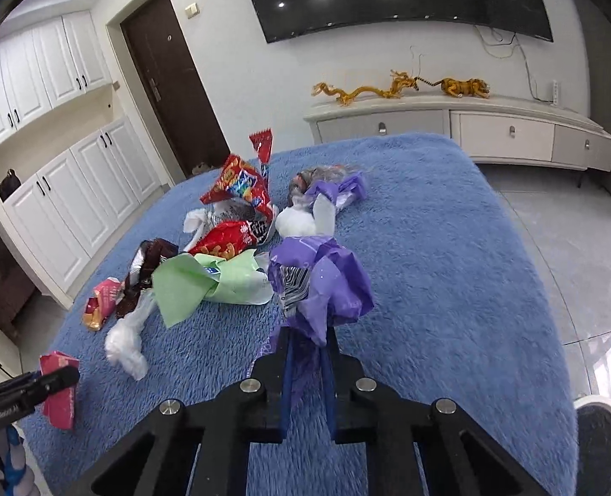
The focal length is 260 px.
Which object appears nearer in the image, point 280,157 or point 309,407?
point 309,407

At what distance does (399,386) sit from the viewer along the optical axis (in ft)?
0.390

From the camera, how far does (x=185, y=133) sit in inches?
83.48

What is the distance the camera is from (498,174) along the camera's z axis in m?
1.065

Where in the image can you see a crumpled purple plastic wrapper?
[332, 283]

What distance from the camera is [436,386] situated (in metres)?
0.112

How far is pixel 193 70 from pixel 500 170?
2339mm

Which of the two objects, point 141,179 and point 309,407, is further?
point 141,179

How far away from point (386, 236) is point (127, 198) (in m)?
2.393

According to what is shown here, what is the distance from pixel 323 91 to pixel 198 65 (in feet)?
2.602

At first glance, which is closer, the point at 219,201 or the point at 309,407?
the point at 309,407

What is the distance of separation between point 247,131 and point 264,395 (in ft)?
5.232

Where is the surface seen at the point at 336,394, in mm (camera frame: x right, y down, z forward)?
(9, 44, 70)

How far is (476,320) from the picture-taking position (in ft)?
0.433

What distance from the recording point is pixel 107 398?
0.153 meters

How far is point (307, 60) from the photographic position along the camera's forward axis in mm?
1089

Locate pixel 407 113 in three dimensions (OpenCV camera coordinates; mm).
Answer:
(424, -573, 935)

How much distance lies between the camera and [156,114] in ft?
6.513

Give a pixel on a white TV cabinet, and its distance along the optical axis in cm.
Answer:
(480, 131), 88.9 cm
